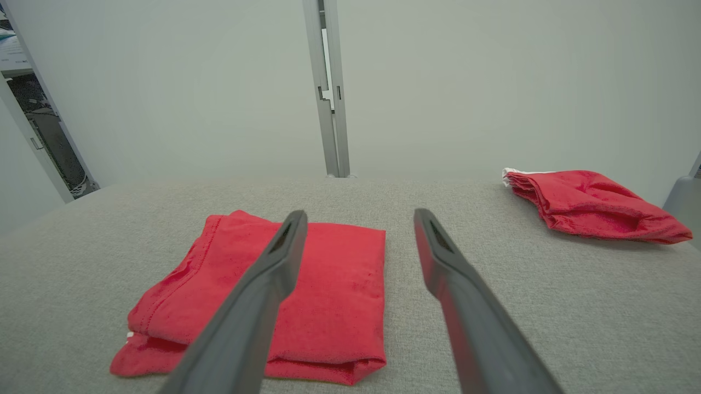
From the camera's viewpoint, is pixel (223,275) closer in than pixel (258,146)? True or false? true
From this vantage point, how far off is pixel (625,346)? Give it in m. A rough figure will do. Estimated at 0.20 meters.
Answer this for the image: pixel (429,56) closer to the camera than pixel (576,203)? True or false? false
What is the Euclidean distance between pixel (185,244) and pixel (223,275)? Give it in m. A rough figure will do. They're about 0.13 meters apart.
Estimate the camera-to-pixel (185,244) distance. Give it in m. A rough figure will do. Roughly 0.36 meters.
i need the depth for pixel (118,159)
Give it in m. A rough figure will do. About 1.00 meters from the camera.
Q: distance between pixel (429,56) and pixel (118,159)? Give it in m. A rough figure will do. My estimate is 1.15 meters.
